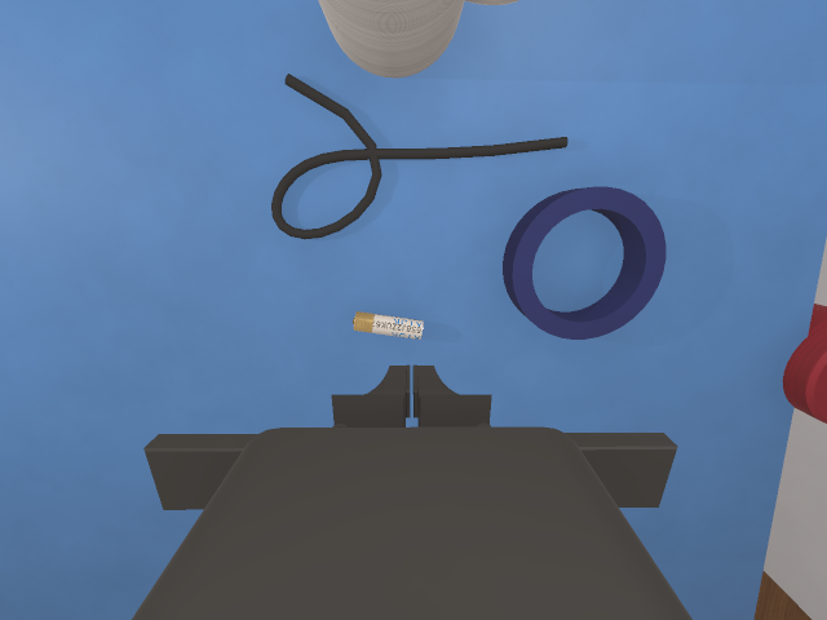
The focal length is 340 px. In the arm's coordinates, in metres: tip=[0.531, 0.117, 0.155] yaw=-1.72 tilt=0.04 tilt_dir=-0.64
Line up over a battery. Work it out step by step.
Battery: at (388, 326)
Where the gripper would land: (408, 296)
Gap right in the image: about -0.015 m
Gap up in the image: about -0.018 m
Image right, in the arm's axes = (cos(yaw), sin(yaw)) = (cos(-1.72), sin(-1.72)) = (-0.149, -0.989)
Image up, in the arm's axes = (-sin(yaw), cos(yaw)) = (0.989, -0.149)
Move = gap right * image right + gap up * image up = -0.015 * (-0.149, -0.989) + (-0.018) * (0.989, -0.149) = (-0.016, 0.018) m
Target = tip + move = (0.531, 0.117) + (-0.016, 0.018) = (0.515, 0.135) m
Length of the move = sqrt((-0.016)^2 + 0.018^2) = 0.024 m
Lined up before moving (within 0.02 m)? 0.024 >= 0.02, so no
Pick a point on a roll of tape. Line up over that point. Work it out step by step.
Roll of tape: at (629, 279)
Where the gripper would land: (408, 296)
Gap right in the image: about 0.157 m
Gap up in the image: about 0.014 m
Image right, in the arm's axes = (cos(yaw), sin(yaw)) = (cos(-1.72), sin(-1.72)) = (-0.149, -0.989)
Image up, in the arm's axes = (-sin(yaw), cos(yaw)) = (0.989, -0.149)
Move = gap right * image right + gap up * image up = 0.157 * (-0.149, -0.989) + 0.014 * (0.989, -0.149) = (-0.010, -0.157) m
Target = tip + move = (0.531, 0.117) + (-0.010, -0.157) = (0.521, -0.040) m
Length of the move = sqrt((-0.010)^2 + (-0.157)^2) = 0.157 m
Lined up before moving (within 0.02 m)? 0.157 >= 0.02, so no
